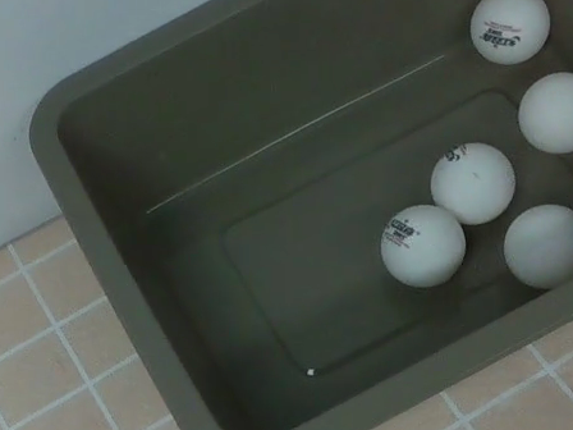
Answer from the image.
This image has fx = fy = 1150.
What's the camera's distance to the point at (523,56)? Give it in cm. Its depth is about 62.8 cm.
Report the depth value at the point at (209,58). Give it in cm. Roughly 57.8 cm from the viewpoint.
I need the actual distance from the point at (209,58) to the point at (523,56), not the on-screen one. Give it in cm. Somewhere around 16.9 cm.
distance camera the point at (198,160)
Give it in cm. I'd say 61.9 cm.
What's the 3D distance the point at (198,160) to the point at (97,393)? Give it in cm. 13.7 cm or so.
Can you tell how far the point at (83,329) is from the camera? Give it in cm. I'd say 59.3 cm.
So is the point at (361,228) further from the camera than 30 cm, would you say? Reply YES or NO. YES
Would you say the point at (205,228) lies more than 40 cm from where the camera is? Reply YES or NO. YES
